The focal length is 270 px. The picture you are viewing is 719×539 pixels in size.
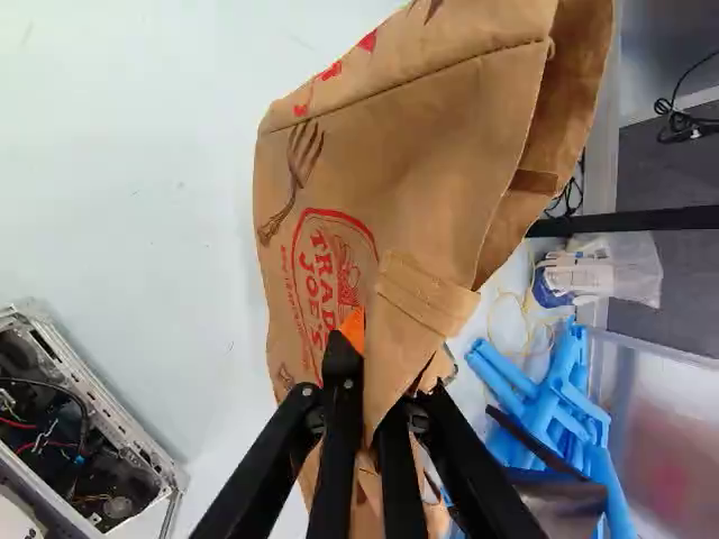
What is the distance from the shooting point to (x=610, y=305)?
3.664 ft

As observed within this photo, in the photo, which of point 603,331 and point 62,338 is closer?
point 62,338

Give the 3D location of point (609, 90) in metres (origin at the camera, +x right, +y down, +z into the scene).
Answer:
(0.940, -0.745, 1.015)

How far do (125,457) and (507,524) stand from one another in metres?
0.838

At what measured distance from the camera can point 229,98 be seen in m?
0.655

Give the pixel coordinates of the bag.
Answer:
(416, 168)

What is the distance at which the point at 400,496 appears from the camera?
0.279ft

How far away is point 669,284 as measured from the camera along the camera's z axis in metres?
0.929

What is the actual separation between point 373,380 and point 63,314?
32.91 inches

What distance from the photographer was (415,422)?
0.391ft

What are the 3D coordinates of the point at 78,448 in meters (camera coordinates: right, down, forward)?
(-0.596, 0.344, 0.530)

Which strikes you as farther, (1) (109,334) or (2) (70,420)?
(1) (109,334)

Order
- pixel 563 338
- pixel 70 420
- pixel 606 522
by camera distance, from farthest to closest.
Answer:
pixel 563 338 > pixel 606 522 > pixel 70 420

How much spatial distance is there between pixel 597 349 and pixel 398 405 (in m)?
1.489

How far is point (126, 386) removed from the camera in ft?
2.136

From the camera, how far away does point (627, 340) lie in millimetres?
1063

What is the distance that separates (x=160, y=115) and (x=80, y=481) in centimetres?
80.2

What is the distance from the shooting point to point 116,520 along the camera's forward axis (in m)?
0.551
